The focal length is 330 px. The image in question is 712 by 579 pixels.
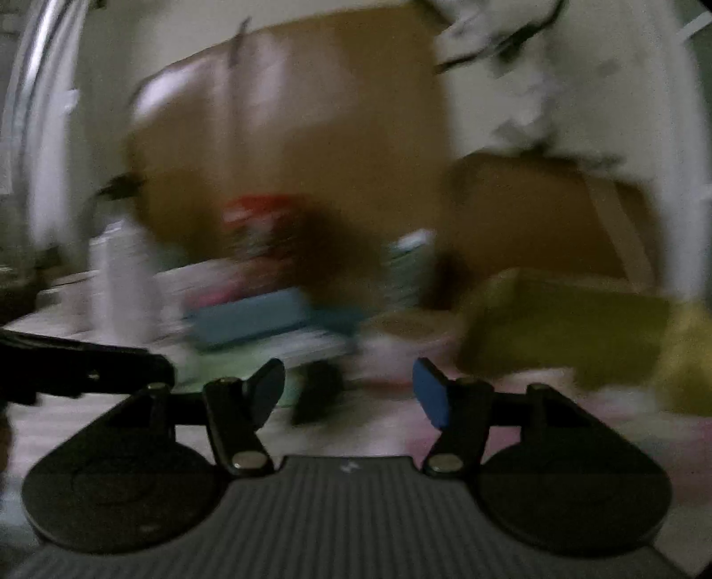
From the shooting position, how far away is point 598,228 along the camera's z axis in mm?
354

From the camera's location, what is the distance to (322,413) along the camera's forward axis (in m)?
0.25

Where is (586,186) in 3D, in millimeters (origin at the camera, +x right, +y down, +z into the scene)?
(315, -144, 354)

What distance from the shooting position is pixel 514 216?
0.41 m

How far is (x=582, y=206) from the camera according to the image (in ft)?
1.18

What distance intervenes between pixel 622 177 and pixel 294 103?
531 mm

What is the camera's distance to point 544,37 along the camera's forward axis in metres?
0.35

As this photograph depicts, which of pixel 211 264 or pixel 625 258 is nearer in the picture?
pixel 625 258

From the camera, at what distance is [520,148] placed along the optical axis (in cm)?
40.3

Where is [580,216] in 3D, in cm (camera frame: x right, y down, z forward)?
(30.3, -10.2, 36.4)

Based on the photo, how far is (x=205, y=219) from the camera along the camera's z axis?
0.59m

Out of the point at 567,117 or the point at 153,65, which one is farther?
the point at 153,65

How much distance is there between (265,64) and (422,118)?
12.27 inches

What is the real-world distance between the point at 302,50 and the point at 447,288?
18.68 inches

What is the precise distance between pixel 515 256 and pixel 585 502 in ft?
1.38

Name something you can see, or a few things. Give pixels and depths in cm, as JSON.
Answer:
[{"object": "yellow-olive cloth", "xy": [579, 330], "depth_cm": 32.7}, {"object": "blue block", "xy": [254, 316], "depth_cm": 37.6}]

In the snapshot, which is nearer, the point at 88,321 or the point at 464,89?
the point at 88,321

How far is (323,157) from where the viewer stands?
0.49 m
